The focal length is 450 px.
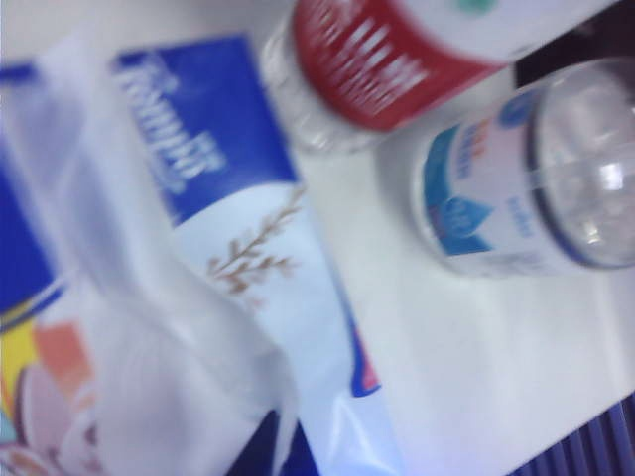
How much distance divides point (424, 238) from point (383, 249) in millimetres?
25

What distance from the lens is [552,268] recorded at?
0.185 m

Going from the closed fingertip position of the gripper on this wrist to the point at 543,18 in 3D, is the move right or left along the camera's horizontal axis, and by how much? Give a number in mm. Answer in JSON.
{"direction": "right", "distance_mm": 60}

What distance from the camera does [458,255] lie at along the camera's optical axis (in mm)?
211

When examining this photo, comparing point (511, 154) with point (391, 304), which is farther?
point (391, 304)

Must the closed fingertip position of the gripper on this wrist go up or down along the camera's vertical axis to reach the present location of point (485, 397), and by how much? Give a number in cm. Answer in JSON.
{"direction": "down", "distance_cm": 4.2}

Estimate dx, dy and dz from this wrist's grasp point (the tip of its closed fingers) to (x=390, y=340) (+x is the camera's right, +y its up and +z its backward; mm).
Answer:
(39, -9, -112)

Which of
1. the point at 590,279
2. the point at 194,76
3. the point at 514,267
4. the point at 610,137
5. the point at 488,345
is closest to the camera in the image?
the point at 194,76

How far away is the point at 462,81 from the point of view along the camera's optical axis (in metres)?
0.135

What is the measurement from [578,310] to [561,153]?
0.490 ft

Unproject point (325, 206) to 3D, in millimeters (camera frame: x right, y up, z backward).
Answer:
(0, 14, -199)

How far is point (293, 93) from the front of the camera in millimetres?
171

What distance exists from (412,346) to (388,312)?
0.068 ft

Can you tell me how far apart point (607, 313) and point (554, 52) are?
0.170 meters

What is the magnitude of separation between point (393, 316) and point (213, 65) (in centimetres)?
13.5

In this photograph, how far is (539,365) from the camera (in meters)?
0.252

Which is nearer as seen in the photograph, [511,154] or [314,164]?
[511,154]

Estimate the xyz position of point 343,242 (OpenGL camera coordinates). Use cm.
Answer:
(0.8, -0.1, -20.1)

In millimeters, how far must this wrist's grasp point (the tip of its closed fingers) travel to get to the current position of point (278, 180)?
65

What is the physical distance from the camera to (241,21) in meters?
0.188

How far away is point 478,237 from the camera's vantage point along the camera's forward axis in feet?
0.638

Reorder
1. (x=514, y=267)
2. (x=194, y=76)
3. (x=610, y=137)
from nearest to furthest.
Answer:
(x=194, y=76) < (x=610, y=137) < (x=514, y=267)

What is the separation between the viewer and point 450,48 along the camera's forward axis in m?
0.118

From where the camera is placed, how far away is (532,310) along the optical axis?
10.01 inches

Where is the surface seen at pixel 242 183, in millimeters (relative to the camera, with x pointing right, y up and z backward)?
(-23, 15, -126)

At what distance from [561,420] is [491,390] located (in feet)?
0.188

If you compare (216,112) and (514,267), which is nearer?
(216,112)
